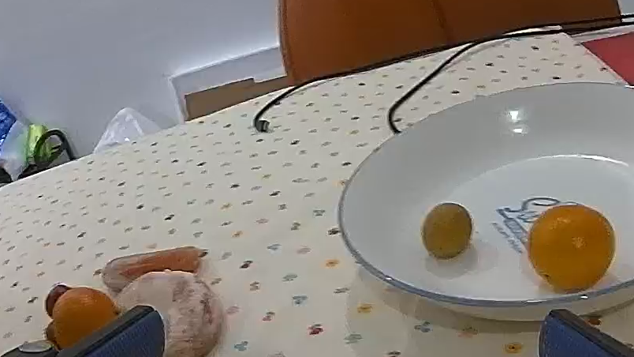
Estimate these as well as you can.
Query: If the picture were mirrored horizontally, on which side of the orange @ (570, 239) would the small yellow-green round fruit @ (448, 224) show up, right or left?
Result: right
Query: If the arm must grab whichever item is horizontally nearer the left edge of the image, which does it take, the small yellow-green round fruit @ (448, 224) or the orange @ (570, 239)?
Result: the small yellow-green round fruit
